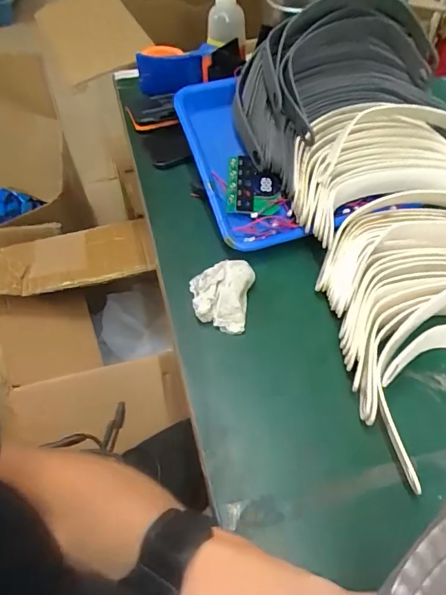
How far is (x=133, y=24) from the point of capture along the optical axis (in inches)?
37.12

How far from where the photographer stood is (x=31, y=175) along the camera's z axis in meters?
1.35

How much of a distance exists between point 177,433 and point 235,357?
253 millimetres

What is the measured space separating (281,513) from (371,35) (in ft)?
1.88

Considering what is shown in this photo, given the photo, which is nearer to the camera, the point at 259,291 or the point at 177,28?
the point at 259,291

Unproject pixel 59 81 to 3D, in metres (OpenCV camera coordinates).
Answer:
(-0.467, -0.617, 1.246)

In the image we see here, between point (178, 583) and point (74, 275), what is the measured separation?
0.74 m

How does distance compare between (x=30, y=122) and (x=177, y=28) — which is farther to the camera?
(x=30, y=122)

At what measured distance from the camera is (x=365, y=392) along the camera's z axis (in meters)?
0.39

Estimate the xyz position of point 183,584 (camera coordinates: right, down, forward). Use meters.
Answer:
(-0.023, 0.169, 0.257)

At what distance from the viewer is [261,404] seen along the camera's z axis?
16.64 inches

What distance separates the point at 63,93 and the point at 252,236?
106.9 cm

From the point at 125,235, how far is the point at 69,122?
69.6 cm

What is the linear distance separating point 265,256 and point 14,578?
370 mm

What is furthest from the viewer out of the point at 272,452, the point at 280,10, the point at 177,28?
the point at 177,28

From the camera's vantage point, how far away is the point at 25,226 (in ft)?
3.31

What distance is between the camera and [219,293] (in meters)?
0.46

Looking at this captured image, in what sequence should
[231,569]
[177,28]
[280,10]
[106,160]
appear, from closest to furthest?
[231,569] < [280,10] < [177,28] < [106,160]

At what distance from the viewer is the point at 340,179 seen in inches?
20.16

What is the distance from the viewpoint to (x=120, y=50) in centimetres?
103.6

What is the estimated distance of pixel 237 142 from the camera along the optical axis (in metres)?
0.59

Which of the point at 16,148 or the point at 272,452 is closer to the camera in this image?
the point at 272,452

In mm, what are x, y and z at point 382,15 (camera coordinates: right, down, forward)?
(201, -355, 549)
